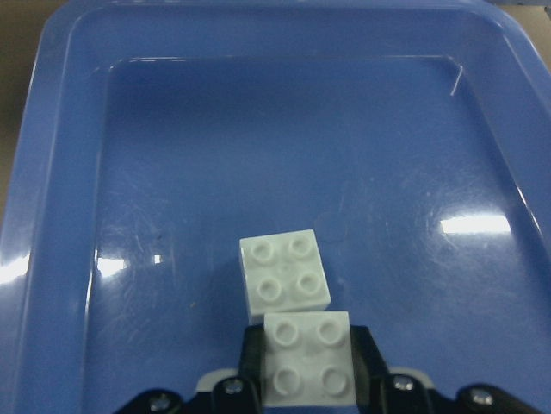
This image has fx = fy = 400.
Order point (123, 373) and point (387, 65) by distance to the camera: which is closest?
point (123, 373)
What's the camera depth reading for point (145, 173)? Roughly is fine. Say it as you would aloud.
one hundred ninety-six millimetres
does point (97, 93) sit further than 400 millimetres away from the lens
no
Tell me the distance from the camera to point (418, 385). Roughly is fine. Say it as you would aloud.
one hundred six millimetres
